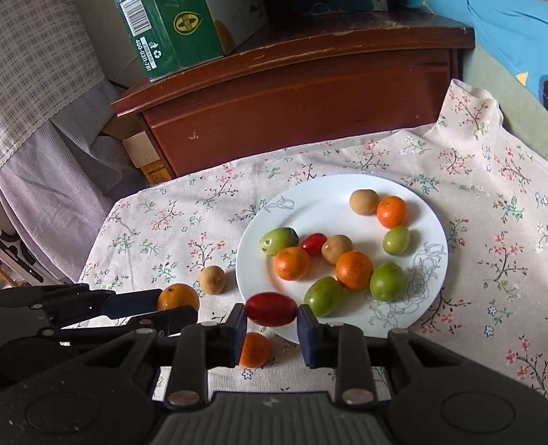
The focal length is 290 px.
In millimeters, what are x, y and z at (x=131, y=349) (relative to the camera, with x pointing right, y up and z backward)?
(-41, -36, -72)

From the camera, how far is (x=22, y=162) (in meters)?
0.441

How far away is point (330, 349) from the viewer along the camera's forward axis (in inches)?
3.66

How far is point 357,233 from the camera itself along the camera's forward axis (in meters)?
0.290

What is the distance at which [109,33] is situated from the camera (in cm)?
60.0

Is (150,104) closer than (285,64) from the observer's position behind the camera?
No

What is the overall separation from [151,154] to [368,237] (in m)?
0.474

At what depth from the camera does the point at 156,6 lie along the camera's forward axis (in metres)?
0.259

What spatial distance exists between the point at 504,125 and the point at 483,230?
0.127 metres

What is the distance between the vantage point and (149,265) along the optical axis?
1.144ft

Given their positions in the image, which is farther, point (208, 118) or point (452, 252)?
point (208, 118)

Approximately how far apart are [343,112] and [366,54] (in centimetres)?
8.8

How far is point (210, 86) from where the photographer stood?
0.347 meters

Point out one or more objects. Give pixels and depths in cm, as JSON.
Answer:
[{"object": "red cherry tomato", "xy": [271, 309], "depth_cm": 13.8}]

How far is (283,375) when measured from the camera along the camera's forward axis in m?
0.213

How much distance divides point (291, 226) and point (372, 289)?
0.124m

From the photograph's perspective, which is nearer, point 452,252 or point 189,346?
point 189,346

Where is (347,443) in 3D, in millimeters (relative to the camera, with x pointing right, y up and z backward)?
(13, -39, -41)
